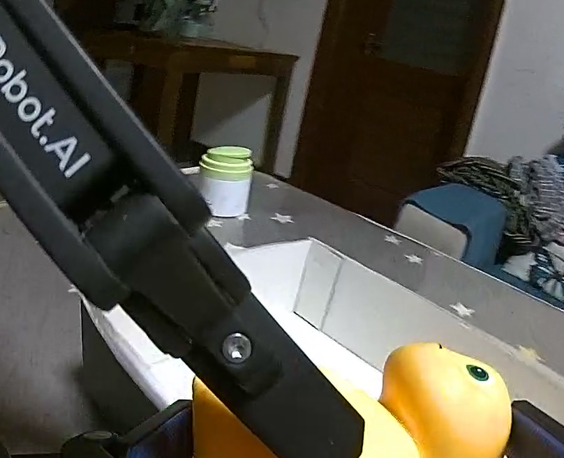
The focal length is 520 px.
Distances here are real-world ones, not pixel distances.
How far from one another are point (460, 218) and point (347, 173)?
1443 millimetres

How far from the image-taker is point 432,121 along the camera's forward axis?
2337 millimetres

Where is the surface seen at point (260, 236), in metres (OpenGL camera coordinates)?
(-0.024, -0.008, -0.577)

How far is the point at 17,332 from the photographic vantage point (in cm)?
34.6

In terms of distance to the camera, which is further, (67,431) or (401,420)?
(67,431)

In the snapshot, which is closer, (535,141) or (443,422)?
(443,422)

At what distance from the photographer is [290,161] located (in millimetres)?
2718

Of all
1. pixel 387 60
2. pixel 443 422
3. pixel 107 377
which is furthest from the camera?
pixel 387 60

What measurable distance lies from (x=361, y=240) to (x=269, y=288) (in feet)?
0.853

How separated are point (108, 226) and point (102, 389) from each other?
0.750ft

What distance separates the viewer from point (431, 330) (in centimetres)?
33.0

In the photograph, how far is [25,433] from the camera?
0.849 feet

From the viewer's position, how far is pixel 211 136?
3.064 meters

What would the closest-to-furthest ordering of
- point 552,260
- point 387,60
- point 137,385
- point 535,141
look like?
1. point 137,385
2. point 552,260
3. point 535,141
4. point 387,60

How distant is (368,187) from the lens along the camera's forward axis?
2.617 m

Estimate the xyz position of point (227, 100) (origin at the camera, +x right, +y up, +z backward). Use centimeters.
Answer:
(-32.4, 74.0, -291.5)

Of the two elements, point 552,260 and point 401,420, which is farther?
point 552,260

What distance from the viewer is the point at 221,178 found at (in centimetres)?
59.6

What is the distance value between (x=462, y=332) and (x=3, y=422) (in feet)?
0.960

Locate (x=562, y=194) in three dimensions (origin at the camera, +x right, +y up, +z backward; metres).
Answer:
(0.855, 0.124, -1.430)

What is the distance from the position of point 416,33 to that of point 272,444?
8.323 ft

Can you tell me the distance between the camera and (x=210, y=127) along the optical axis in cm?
305.5

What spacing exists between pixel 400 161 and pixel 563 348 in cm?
210.0
